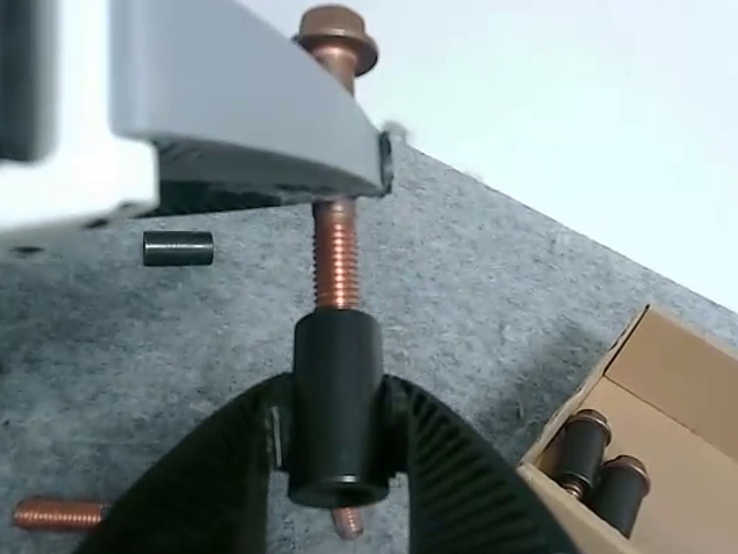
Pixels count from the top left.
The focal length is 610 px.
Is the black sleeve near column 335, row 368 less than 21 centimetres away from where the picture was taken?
Yes

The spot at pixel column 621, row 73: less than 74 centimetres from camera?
Yes

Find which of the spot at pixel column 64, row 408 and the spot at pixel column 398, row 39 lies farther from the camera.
The spot at pixel column 398, row 39

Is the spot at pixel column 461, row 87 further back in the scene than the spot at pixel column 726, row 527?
Yes

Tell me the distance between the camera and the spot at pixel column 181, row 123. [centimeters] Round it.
7 centimetres

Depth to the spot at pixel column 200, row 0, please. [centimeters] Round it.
7 centimetres

